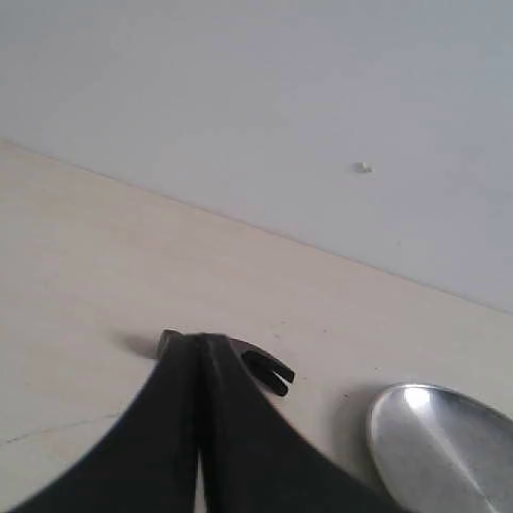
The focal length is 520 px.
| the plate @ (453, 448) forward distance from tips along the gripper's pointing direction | 235mm. |
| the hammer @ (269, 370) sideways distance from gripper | Right 61mm. |
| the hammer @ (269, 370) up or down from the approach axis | Down. |
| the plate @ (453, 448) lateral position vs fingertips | Right 205mm. |
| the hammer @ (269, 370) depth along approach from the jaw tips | 266mm. |
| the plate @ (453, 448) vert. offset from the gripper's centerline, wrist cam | Down 237mm. |
